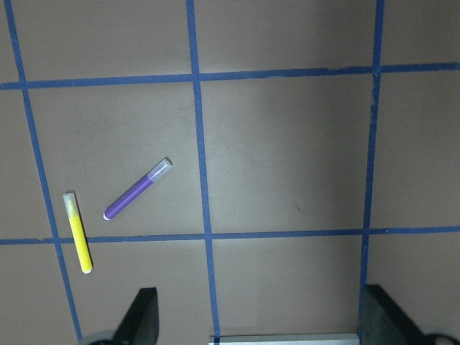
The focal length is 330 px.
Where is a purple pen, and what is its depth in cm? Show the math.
Position in the image: (147, 180)
Opposite edges: (103, 218), (169, 161)
Apparent span = √((169 - 103)² + (218 - 161)²) = 87 px
True span ≈ 13.5 cm
Depth = focal length · true span / apparent span = 330 · 13.5 / 87 = 51.2 cm
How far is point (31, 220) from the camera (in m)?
0.518
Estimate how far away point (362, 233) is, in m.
0.506
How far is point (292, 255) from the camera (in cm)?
52.1
